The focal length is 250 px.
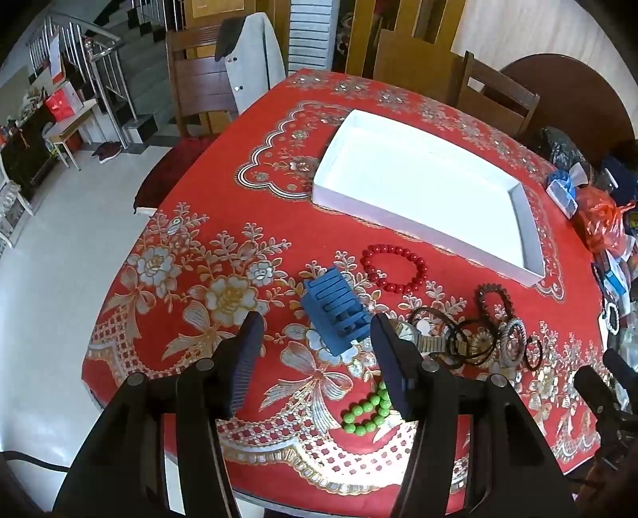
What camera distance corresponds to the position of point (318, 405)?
0.600 ft

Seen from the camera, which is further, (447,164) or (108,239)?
(108,239)

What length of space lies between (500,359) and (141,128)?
7.762ft

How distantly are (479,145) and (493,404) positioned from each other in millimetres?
571

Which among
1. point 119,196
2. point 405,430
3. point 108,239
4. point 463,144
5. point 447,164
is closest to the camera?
point 405,430

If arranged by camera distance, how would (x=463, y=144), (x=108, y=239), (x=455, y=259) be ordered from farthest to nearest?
1. (x=108, y=239)
2. (x=463, y=144)
3. (x=455, y=259)

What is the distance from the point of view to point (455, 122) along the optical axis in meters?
0.458

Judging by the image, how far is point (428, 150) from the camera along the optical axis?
361mm

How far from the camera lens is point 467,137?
1.403ft

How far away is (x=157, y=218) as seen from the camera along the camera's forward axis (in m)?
0.259

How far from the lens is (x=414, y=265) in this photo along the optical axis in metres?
0.255

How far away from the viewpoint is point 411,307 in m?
0.231

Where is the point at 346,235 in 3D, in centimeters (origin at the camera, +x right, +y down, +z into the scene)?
(3.3, -2.8, 26.6)

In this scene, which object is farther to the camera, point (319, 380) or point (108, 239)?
point (108, 239)

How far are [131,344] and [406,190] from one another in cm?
37.7

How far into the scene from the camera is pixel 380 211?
0.254 metres

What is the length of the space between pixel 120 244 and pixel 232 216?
1.290 metres

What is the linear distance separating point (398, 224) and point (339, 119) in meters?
0.253

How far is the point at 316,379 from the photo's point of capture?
0.193 metres

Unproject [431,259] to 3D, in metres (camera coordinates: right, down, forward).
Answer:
(0.133, -0.002, 0.260)

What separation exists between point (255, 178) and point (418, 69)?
938 millimetres

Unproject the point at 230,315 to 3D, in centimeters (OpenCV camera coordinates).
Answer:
(-7.9, 5.1, 21.4)

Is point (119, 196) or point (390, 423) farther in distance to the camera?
point (119, 196)
